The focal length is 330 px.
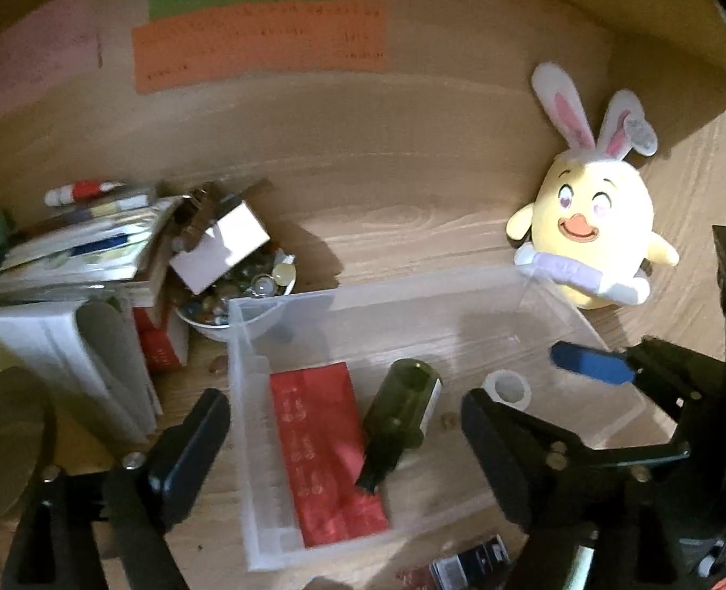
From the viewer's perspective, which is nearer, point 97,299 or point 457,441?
point 97,299

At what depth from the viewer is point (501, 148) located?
32.3 centimetres

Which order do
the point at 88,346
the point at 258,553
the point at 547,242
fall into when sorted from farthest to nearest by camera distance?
the point at 547,242, the point at 88,346, the point at 258,553

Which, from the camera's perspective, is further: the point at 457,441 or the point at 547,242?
the point at 547,242

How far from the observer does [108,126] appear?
184 millimetres

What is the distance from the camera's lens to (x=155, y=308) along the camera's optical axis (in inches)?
8.05

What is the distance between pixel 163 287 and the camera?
22.1cm

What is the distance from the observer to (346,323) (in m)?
0.245

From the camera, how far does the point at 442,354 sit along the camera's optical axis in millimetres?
284

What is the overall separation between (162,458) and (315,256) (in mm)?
285

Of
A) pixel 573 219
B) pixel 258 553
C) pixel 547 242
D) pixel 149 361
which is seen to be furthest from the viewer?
pixel 547 242

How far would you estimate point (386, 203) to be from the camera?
0.330 metres

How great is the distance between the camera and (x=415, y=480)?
0.650 feet

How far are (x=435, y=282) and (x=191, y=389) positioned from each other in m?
0.215

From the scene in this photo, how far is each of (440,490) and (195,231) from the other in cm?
24.1

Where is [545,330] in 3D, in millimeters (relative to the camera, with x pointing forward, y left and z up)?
(265, -166, -31)

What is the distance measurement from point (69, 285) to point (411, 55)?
311 mm

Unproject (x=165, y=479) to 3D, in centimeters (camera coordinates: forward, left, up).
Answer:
(6.1, 4.8, -4.6)

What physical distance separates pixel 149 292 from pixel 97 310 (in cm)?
4.4

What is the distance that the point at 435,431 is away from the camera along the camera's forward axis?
0.745 feet

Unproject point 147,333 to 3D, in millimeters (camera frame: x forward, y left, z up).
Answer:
(205, 159, -28)

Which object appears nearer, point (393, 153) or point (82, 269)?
point (82, 269)

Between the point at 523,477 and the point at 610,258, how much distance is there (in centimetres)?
30.4
